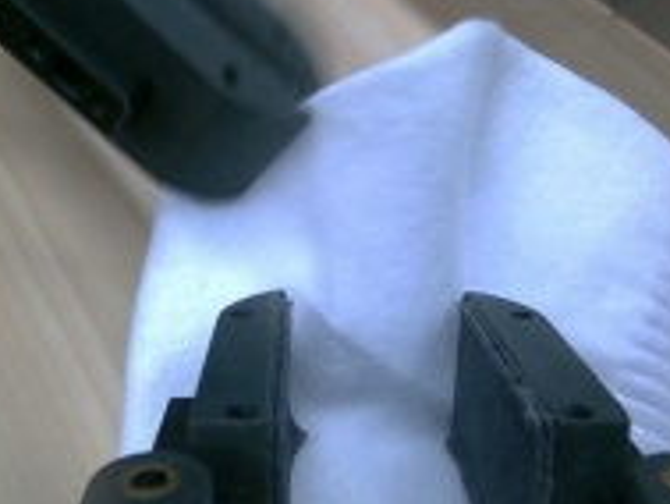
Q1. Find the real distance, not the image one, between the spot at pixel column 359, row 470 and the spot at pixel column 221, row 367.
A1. Estimated: 2.3 centimeters.

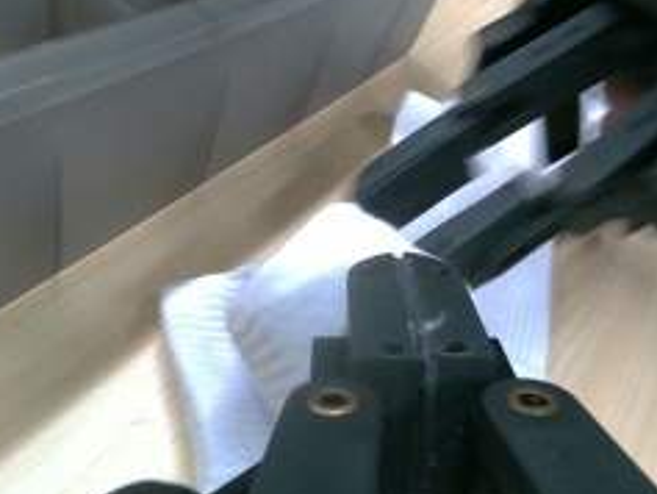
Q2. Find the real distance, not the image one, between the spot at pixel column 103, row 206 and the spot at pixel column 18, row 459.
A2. Estimated: 6.9 centimeters.

